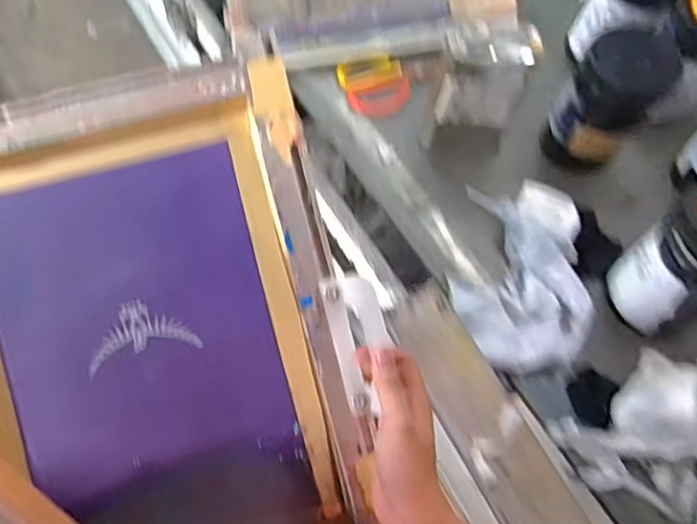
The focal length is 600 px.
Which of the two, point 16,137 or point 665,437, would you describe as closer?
point 16,137

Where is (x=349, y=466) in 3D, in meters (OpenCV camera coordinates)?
(-0.001, 0.177, 0.522)

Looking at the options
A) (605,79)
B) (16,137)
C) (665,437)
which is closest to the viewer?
(16,137)

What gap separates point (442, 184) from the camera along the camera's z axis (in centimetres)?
85.2

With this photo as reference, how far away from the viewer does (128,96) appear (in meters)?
0.513

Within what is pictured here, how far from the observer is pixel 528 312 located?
75.4 cm

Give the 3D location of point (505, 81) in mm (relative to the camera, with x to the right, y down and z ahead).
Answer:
(197, -231, 810)

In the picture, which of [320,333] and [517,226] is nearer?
[320,333]

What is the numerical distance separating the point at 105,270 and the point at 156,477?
7.68 inches

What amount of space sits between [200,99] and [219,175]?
0.068 metres

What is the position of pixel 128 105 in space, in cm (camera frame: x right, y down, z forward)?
(-19.4, -13.7, 51.0)

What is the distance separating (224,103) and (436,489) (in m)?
0.361

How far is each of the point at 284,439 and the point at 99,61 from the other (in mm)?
1641

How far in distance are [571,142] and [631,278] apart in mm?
209

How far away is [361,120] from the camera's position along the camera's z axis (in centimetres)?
90.0

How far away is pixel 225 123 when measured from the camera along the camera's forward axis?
532mm

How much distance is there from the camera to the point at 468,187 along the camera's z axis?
2.833 ft

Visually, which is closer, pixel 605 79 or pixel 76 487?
pixel 76 487

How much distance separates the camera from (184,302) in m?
0.531

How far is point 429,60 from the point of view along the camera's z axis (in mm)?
958

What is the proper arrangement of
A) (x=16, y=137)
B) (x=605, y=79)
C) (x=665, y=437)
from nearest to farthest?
1. (x=16, y=137)
2. (x=665, y=437)
3. (x=605, y=79)

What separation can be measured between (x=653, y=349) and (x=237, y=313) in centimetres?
50.5

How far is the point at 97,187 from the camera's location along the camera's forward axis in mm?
520
